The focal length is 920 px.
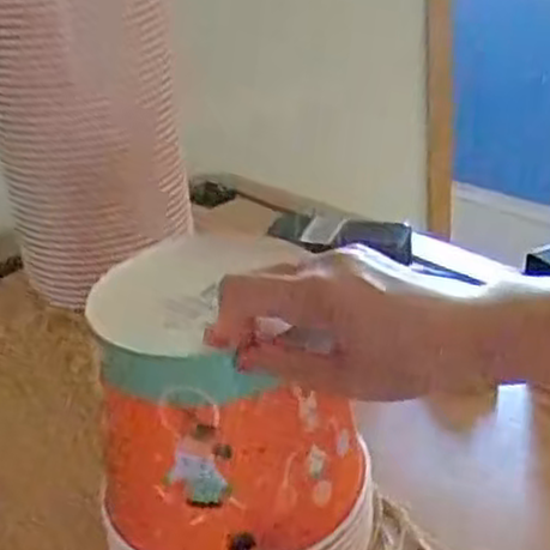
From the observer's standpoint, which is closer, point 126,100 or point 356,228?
point 356,228

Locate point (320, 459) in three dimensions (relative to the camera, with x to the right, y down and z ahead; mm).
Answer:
(25, 99, 486)

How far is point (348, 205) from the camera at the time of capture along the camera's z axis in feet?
3.831

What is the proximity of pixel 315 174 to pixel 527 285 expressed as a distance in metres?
0.734

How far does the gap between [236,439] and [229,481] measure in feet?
0.081

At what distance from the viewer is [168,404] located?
44.8cm

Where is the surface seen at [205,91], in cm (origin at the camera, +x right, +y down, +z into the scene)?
(-7.5, -19.9, 100.9)

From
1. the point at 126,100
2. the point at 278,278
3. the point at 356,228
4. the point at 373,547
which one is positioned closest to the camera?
the point at 278,278

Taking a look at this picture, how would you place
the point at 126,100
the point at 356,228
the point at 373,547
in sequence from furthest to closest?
the point at 126,100, the point at 356,228, the point at 373,547

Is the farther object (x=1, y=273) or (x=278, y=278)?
(x=1, y=273)

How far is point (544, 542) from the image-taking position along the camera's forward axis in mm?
539

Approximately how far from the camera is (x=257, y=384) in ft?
1.471

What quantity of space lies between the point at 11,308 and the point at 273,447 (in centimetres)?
44.7

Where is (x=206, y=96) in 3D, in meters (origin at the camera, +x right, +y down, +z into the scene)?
(-0.074, -0.194, 1.012)

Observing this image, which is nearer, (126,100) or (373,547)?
(373,547)

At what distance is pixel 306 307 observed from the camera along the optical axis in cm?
41.7

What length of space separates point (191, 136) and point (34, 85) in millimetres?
197

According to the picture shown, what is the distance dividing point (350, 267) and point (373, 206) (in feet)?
2.558

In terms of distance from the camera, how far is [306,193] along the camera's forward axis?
1.145 metres

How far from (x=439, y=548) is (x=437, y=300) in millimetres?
194

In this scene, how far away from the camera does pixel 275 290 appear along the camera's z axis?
0.413 metres

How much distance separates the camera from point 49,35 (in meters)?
0.876

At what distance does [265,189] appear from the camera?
3.682 feet
